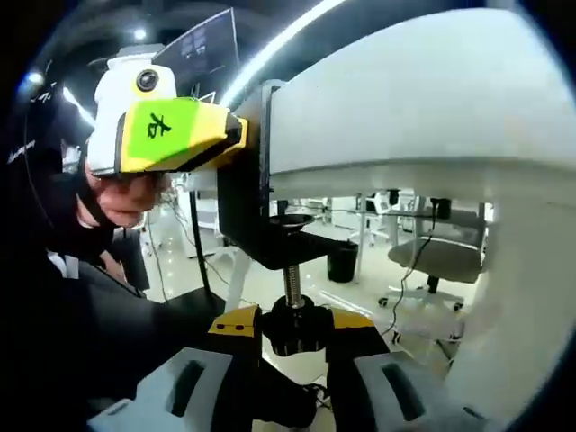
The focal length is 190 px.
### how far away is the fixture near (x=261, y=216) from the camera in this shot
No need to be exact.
50 mm

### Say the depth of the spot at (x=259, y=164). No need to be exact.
47 mm

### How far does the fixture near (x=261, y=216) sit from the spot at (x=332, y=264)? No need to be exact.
1373 mm

